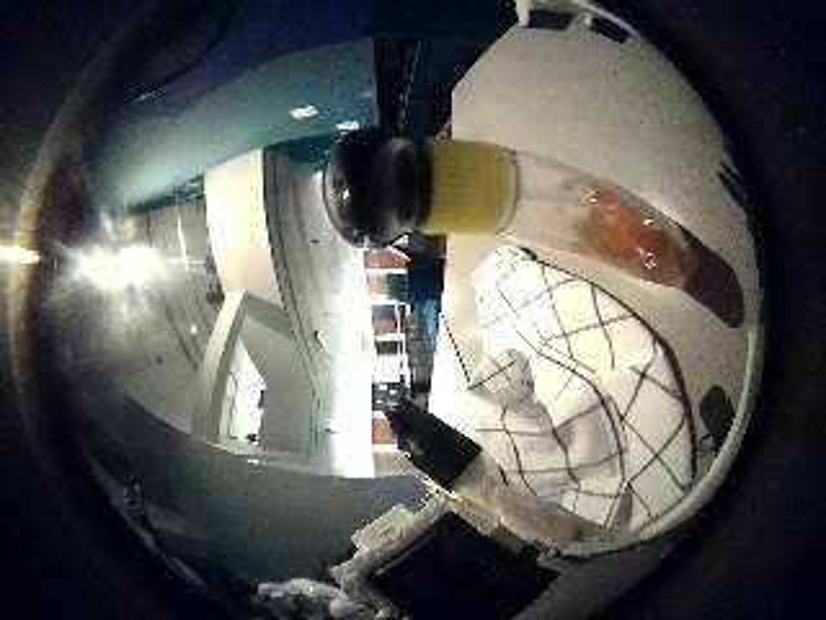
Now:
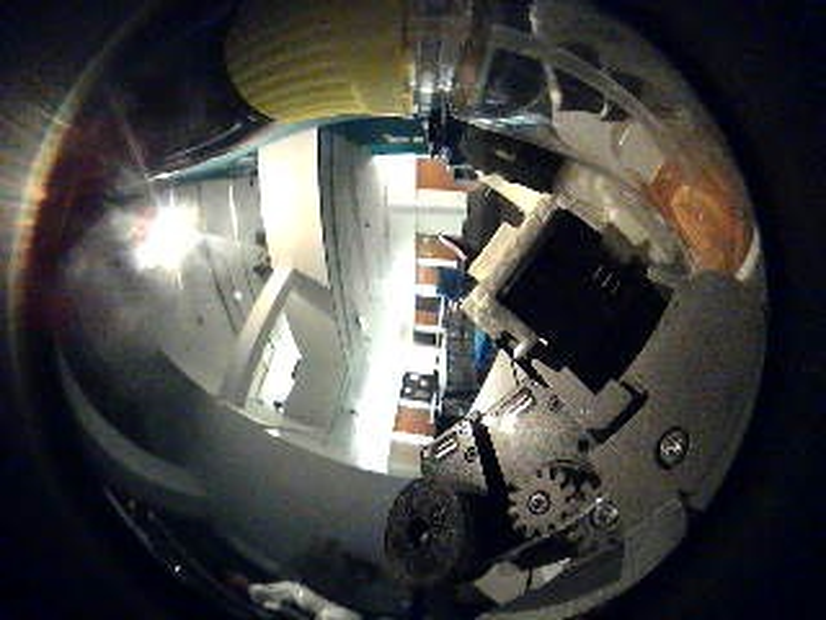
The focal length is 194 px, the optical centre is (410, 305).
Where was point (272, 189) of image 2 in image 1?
[217, 216]
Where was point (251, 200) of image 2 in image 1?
[199, 226]
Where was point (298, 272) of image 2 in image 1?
[250, 295]
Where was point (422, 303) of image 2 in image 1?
[378, 313]
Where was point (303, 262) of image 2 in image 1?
[253, 283]
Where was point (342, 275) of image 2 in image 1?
[295, 294]
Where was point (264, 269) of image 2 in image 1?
[216, 298]
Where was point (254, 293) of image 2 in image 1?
[208, 323]
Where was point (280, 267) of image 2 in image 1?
[231, 292]
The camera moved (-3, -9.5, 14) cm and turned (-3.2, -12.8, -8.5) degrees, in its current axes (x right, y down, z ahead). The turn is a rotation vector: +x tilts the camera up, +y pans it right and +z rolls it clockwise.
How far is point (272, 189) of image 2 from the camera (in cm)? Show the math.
In image 1: (217, 216)
Lens distortion: too large to triangulate
Depth by eye ≈ 259.5 cm
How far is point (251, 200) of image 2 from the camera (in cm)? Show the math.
In image 1: (199, 226)
Lens distortion: too large to triangulate
Depth by eye ≈ 293.4 cm
